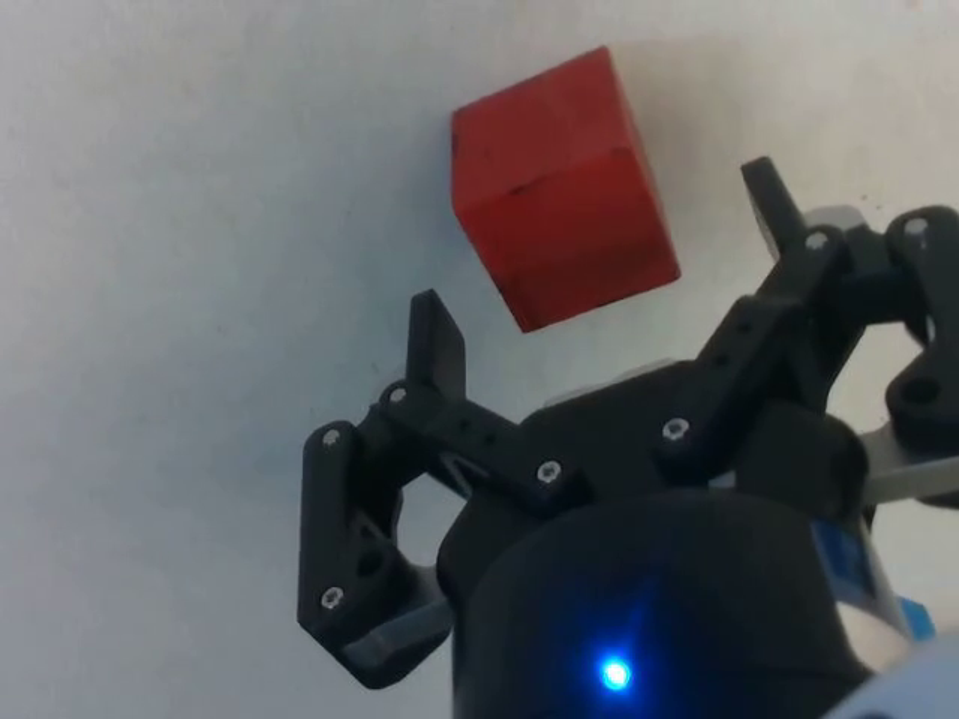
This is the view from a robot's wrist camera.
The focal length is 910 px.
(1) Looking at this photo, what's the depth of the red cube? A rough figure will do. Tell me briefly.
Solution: Roughly 9 inches.
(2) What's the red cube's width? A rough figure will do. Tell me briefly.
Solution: Somewhere near 2 inches.
